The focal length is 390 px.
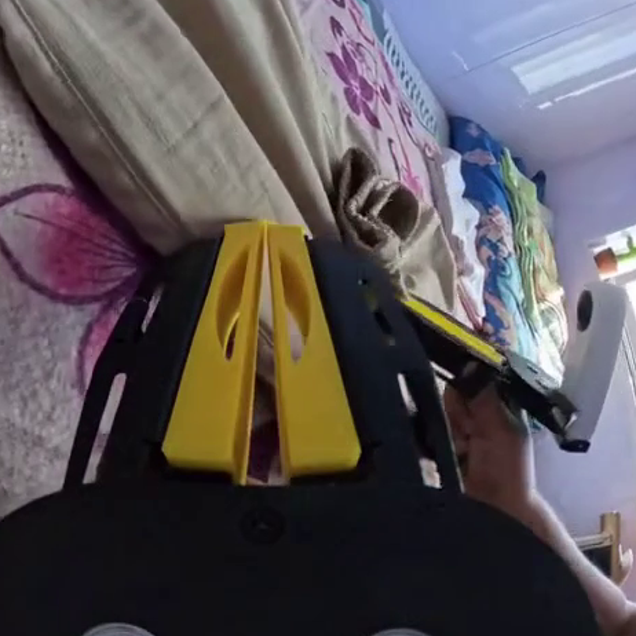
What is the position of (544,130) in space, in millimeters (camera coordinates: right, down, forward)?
(1777, -1308, 2446)

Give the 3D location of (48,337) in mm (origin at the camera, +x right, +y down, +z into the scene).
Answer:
(-136, 17, 170)

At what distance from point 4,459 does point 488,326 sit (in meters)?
1.586

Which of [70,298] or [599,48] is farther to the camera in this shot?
[599,48]

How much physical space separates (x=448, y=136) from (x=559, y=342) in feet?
4.677

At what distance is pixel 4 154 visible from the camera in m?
0.147

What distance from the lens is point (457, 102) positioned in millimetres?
2347

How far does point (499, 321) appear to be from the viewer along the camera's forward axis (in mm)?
1521

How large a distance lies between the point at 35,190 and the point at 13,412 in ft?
0.383

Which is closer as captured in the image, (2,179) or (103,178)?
(2,179)

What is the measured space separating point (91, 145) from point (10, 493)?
0.619 ft

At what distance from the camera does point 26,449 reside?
0.155 meters

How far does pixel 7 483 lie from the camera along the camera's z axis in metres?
0.143

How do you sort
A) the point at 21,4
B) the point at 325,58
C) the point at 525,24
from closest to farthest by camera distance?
the point at 21,4, the point at 325,58, the point at 525,24

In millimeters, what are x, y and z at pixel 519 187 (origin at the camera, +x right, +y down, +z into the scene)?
(1278, -740, 2153)

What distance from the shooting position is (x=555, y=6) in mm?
1642

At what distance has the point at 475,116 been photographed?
2.421 metres

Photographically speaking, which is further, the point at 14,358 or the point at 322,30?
the point at 322,30

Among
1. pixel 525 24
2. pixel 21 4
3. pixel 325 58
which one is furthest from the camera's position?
pixel 525 24

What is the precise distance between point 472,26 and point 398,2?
513mm

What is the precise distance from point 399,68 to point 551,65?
4.396 ft

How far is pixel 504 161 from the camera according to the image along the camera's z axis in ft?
7.049

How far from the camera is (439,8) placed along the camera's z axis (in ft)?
5.883
